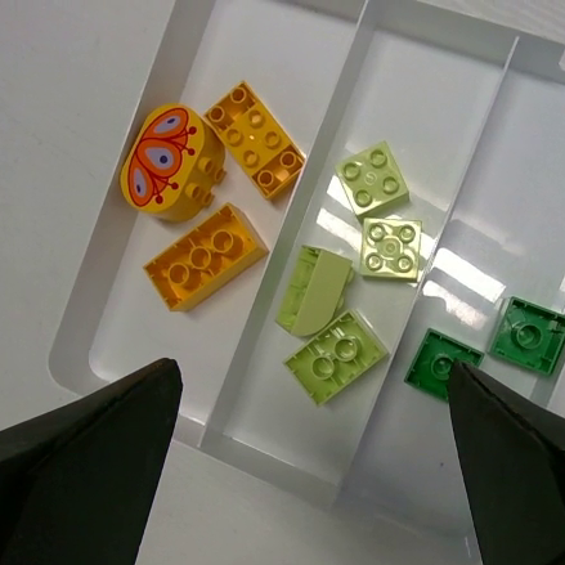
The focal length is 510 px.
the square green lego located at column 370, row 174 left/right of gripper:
Right.
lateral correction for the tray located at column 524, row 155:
Right by 0.110 m.
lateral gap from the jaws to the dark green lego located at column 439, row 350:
Right by 0.061 m.
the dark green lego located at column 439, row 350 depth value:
0.268 m.
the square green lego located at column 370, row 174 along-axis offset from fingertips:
0.150 m.
